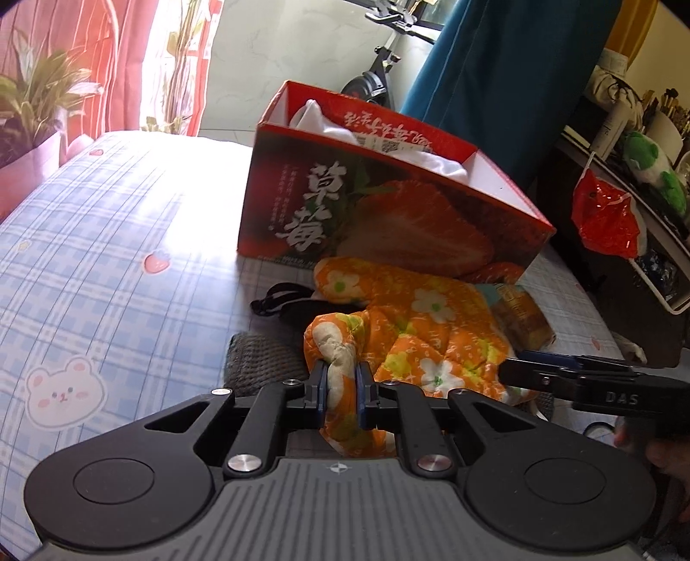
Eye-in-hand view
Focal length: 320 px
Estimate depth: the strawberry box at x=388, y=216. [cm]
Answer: Around 26.6 cm.
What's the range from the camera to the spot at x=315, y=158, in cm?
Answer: About 22.6 cm from the camera.
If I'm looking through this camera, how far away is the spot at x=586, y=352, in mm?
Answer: That's 376 mm.
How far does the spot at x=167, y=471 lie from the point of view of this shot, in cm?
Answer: I'd say 5.2 cm.
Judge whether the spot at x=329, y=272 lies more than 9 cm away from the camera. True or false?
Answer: true
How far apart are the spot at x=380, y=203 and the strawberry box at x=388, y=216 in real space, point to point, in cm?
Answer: Looks like 1.5 cm.
